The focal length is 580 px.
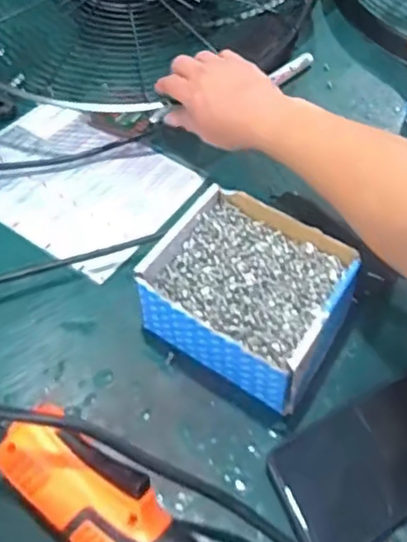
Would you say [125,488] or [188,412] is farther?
[188,412]

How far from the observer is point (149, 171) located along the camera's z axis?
0.594 meters

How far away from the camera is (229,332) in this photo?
423 millimetres

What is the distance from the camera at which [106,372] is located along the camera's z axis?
19.04 inches

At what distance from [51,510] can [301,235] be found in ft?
0.755

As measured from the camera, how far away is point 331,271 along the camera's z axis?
44.6cm

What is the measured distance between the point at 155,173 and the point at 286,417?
26.5 centimetres

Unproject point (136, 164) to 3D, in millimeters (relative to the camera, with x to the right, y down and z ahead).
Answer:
(-66, -109, 600)

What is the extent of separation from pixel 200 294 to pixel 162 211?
140 millimetres

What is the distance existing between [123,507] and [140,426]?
8.1 centimetres

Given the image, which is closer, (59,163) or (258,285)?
(258,285)

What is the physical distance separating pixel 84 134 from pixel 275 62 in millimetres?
239

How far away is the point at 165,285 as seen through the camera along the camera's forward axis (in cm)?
45.2

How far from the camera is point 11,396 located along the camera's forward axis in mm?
469

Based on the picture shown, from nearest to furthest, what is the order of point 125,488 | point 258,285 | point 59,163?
point 125,488 < point 258,285 < point 59,163

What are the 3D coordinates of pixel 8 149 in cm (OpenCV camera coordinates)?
(-19.1, -12.5, 61.1)

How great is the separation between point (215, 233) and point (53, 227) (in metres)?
0.162

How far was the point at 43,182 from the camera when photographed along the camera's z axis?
587mm

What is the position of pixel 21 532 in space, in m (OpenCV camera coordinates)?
(-0.104, 0.149, 0.436)

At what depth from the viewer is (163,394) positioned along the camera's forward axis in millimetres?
474

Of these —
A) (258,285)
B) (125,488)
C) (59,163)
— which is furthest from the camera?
(59,163)

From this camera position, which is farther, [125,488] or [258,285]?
[258,285]

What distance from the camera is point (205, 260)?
18.41 inches
